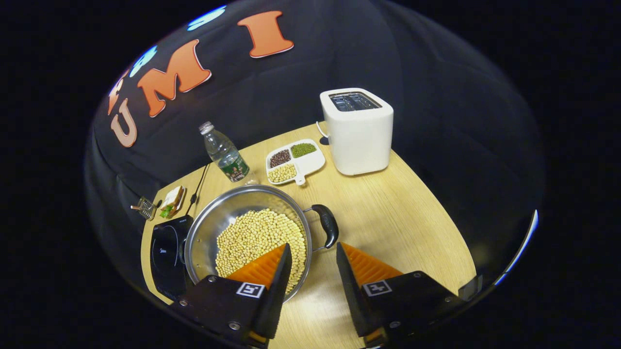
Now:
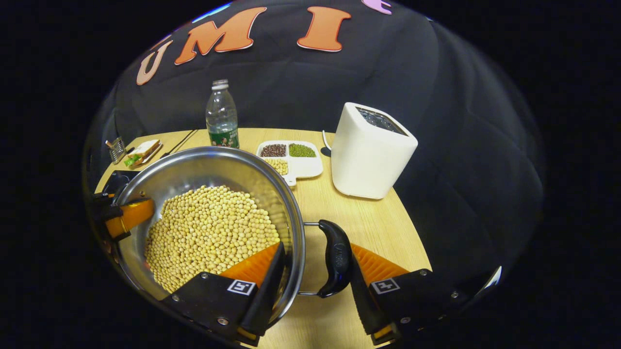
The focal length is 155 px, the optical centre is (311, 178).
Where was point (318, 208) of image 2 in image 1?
[331, 194]
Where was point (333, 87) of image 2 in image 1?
[307, 81]
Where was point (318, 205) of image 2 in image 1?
[330, 192]
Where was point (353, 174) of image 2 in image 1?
[349, 156]
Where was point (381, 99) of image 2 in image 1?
[355, 75]
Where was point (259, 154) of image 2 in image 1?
[268, 166]
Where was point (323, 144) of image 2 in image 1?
[320, 134]
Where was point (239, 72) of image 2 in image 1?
[218, 102]
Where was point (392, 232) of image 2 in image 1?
[404, 197]
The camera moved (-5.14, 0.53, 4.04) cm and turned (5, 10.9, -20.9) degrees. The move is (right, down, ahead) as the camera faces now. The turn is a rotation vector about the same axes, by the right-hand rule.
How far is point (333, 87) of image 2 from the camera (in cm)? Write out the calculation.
Match in image 1: (307, 81)
Lens distortion: too large to triangulate
Depth by eye ~ 48.0 cm
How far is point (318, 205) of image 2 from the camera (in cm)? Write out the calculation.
Match in image 1: (330, 192)
Lens distortion: small
Corrected for the turn = (330, 192) rotated by (-5, -10.9, 20.9) degrees = (292, 206)
Disparity in x = 292 - 318 = -26 px
Pixels from centre = 292 - 311 = -19 px
Depth = (focal length * move right - pixels from centre * move ahead) / disparity = (155 * (-5.14) - (-19) * 4.04) / (-26) = (-796.7 - (-76.76)) / (-26) = -719.94 / (-26) = 27.7 cm
